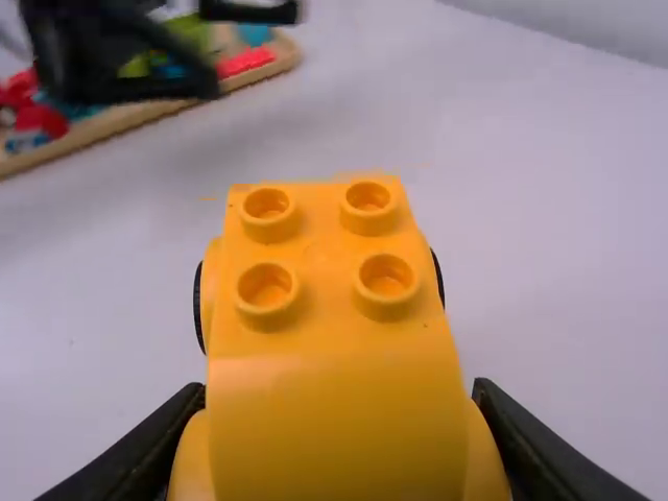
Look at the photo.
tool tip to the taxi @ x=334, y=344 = 3.9 centimetres
